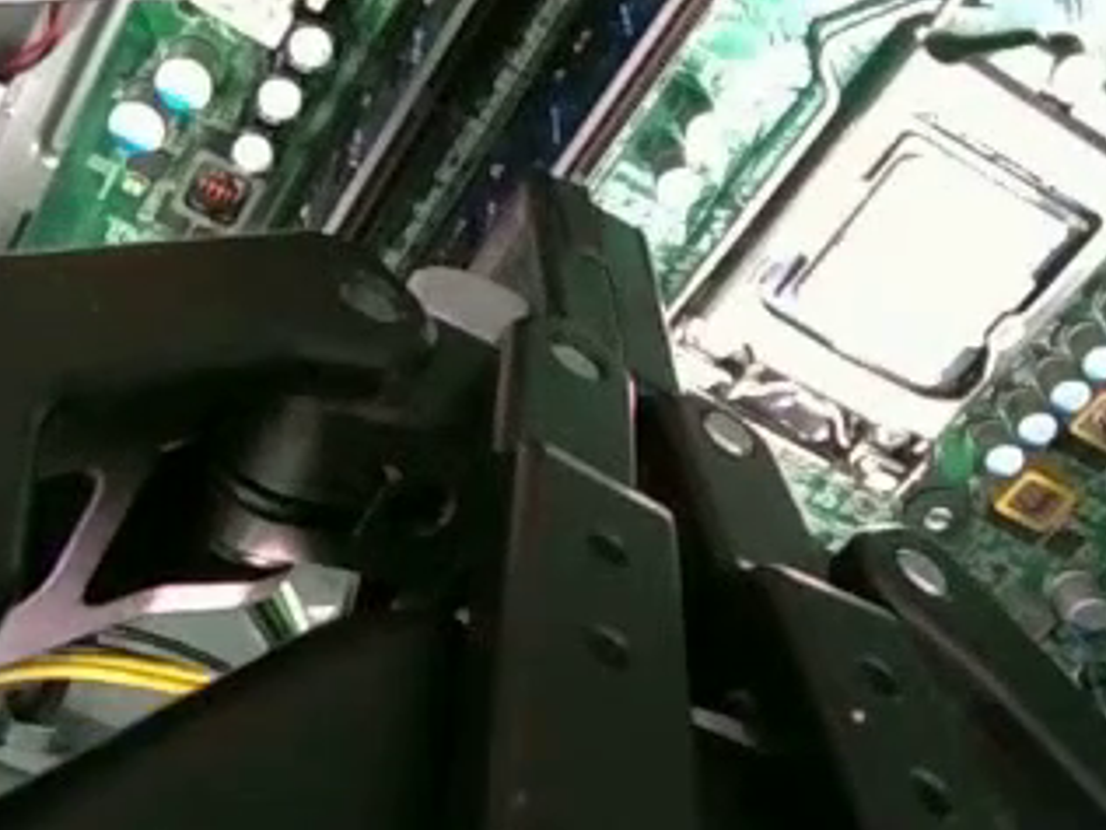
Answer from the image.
(1) After a horizontal flip of this frame, like a selfie preview, where would the CPU socket appear: left or right?
[A] left
[B] right
Solution: [A] left
(2) Which way should a virtual pan shift the view, left or right, so that the CPU socket drifts toward the edge?
[A] right
[B] left
Solution: [B] left
